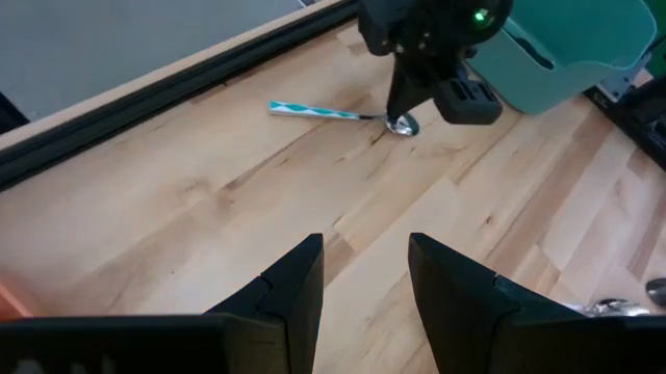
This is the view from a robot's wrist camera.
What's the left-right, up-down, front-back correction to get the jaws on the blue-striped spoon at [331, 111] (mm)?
The blue-striped spoon at [331, 111] is 17 mm to the left, 9 mm up and 290 mm forward.
